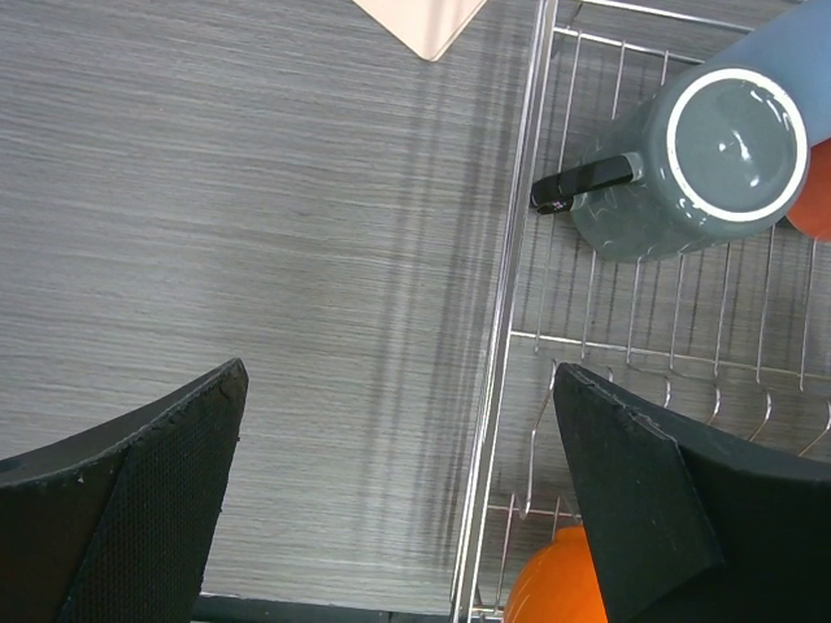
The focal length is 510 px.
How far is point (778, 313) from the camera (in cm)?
35.4
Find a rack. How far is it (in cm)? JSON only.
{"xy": [717, 334], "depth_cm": 35.0}
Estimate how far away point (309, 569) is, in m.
0.322
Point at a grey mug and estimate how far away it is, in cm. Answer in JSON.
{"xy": [703, 168], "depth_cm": 22.9}
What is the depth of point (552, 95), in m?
0.339
